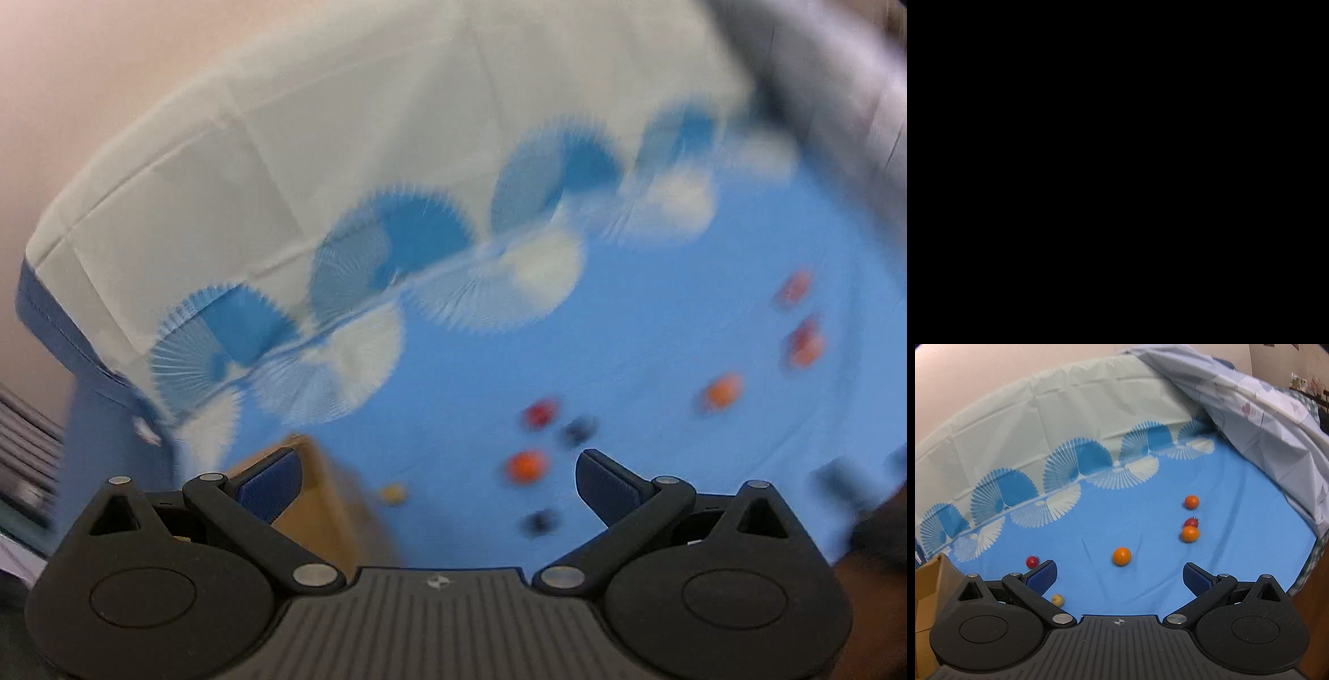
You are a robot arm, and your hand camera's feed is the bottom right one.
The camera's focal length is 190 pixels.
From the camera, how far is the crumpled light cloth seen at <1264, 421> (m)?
0.444
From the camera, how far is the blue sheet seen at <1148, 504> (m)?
0.528
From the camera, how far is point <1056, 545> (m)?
0.475
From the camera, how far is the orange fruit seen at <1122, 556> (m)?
0.386
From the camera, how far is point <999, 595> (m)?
0.077
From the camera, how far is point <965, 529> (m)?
0.559
